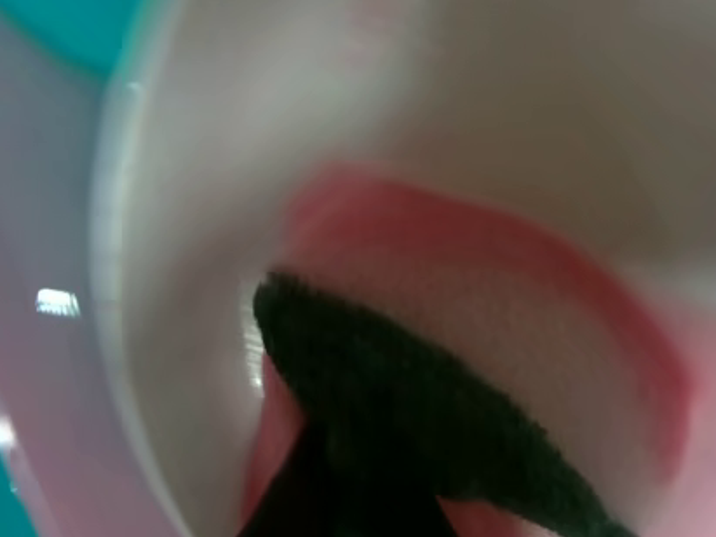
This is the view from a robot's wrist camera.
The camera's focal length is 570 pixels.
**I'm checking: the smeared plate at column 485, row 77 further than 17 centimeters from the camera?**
No

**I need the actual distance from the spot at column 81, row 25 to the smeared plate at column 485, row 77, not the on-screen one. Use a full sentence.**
Measured point to point, the spot at column 81, row 25 and the smeared plate at column 485, row 77 are 5.9 centimeters apart.

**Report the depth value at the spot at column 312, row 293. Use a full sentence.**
The spot at column 312, row 293 has a depth from the camera of 8.7 centimeters.

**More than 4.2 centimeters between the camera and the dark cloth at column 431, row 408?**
Yes

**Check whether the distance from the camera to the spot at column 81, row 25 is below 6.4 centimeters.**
No

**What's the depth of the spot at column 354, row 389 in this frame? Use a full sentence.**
The spot at column 354, row 389 lies at roughly 8.4 centimeters from the camera.

